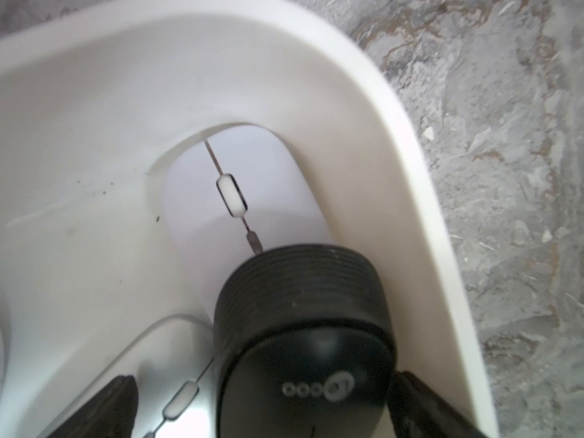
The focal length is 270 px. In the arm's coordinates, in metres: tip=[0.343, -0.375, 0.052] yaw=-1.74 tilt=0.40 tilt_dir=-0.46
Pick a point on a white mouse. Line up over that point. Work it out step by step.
White mouse: at (241, 207)
Where the gripper would land: (254, 336)
Offset right in the image ≈ -0.006 m
Offset up in the image ≈ 0.058 m
Image right, in the arm's axes = (cos(yaw), sin(yaw)) = (cos(-1.74), sin(-1.74)) = (-0.168, -0.986)
Image up, in the arm's axes = (-sin(yaw), cos(yaw)) = (0.986, -0.168)
Move = offset right × image right + offset up × image up = -0.006 × (-0.168, -0.986) + 0.058 × (0.986, -0.168) = (0.058, -0.004) m
Target = tip + move = (0.343, -0.375) + (0.058, -0.004) = (0.401, -0.379) m
Distance to move = √(0.058² + (-0.004)²) = 0.058 m
Lined up before moving (within 0.02 m)? 0.058 ≥ 0.02, so no
